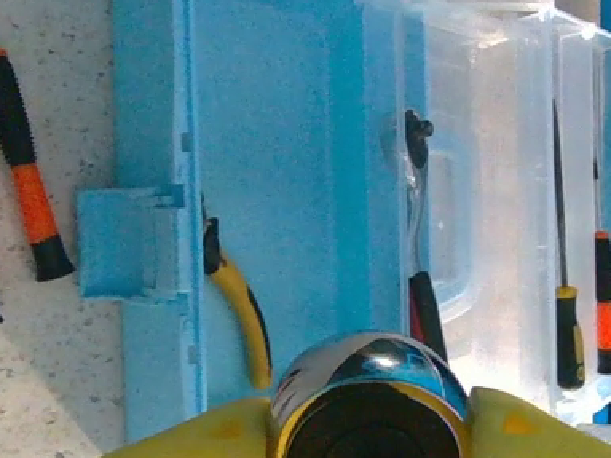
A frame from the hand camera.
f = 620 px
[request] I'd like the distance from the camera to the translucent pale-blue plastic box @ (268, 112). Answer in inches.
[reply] 13.7 in, roughly.
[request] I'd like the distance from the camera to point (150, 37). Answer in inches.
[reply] 9.9 in, roughly.
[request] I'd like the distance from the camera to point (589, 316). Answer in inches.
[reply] 14.8 in, roughly.
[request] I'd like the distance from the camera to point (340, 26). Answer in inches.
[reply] 14.2 in, roughly.
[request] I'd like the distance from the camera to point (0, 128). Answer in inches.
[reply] 10.0 in, roughly.
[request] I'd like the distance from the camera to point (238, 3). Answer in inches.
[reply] 13.0 in, roughly.
